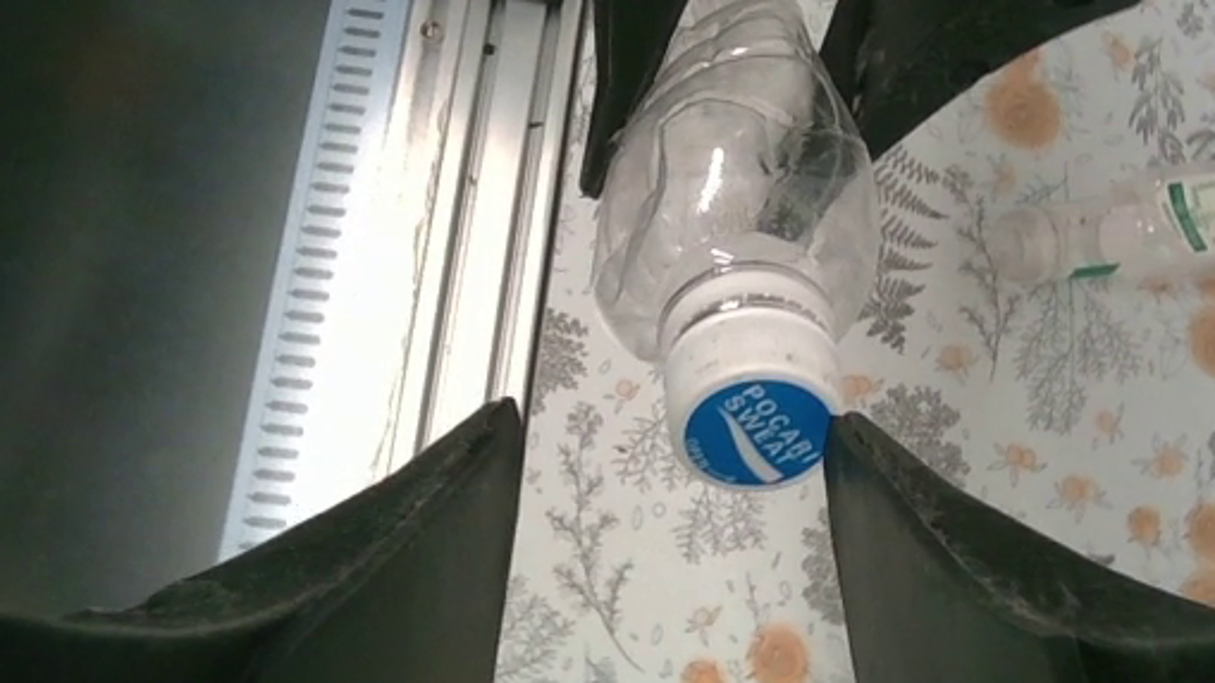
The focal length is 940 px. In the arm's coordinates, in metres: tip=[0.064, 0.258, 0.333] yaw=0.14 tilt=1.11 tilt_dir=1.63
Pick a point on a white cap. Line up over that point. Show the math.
White cap: pixel (750, 373)
Where the gripper would land: (671, 429)
Offset right in the image ≈ 0.010 m
Offset up in the image ≈ 0.008 m
Image right, in the arm's axes = (cos(yaw), sin(yaw)) = (cos(0.14), sin(0.14)) = (0.990, 0.140)
Image up, in the arm's axes = (-sin(yaw), cos(yaw)) = (-0.140, 0.990)
Move = offset right × image right + offset up × image up = 0.010 × (0.990, 0.140) + 0.008 × (-0.140, 0.990) = (0.009, 0.009) m
Goal = tip + move = (0.064, 0.258) + (0.009, 0.009) = (0.073, 0.267) m
Length of the move = √(0.009² + 0.009²) = 0.013 m
Lined up before the move (within 0.02 m)? 0.013 < 0.02, so yes
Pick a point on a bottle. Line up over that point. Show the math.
Bottle: pixel (738, 216)
Where the gripper would land: (671, 429)
Offset right in the image ≈ 0.014 m
Offset up in the image ≈ 0.040 m
Image right, in the arm's axes = (cos(yaw), sin(yaw)) = (cos(0.14), sin(0.14)) = (0.990, 0.140)
Image up, in the arm's axes = (-sin(yaw), cos(yaw)) = (-0.140, 0.990)
Move = offset right × image right + offset up × image up = 0.014 × (0.990, 0.140) + 0.040 × (-0.140, 0.990) = (0.008, 0.042) m
Goal = tip + move = (0.064, 0.258) + (0.008, 0.042) = (0.072, 0.300) m
Length of the move = √(0.008² + 0.042²) = 0.043 m
Lined up before the move (within 0.02 m)? 0.043 ≥ 0.02, so no
